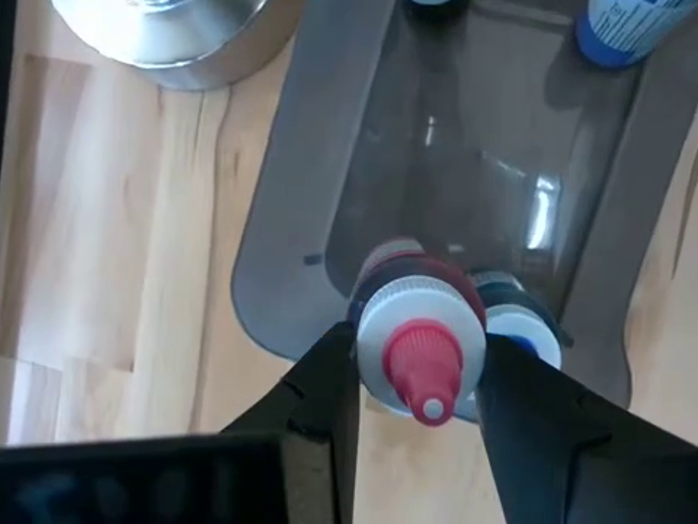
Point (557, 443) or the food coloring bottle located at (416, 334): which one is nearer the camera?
point (557, 443)
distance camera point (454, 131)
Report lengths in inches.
9.7 in
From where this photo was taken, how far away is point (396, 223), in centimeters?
25.2 cm
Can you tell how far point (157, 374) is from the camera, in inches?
11.3 in
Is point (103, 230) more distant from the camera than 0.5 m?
no
